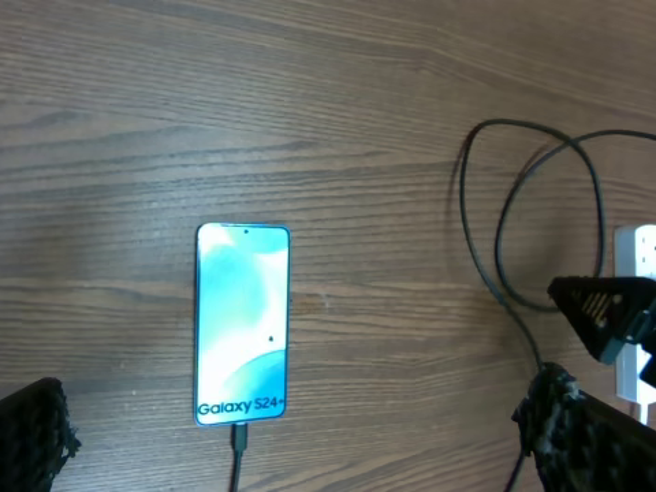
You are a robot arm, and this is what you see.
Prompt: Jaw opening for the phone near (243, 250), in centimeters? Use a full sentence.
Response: Measured across, the phone near (243, 250) comes to 7.4 centimeters.

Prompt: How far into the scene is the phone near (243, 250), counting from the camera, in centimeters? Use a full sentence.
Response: The phone near (243, 250) lies at roughly 35.3 centimeters from the camera.

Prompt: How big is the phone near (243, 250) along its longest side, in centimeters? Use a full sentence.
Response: The longest measurement of the phone near (243, 250) is around 15.8 centimeters.

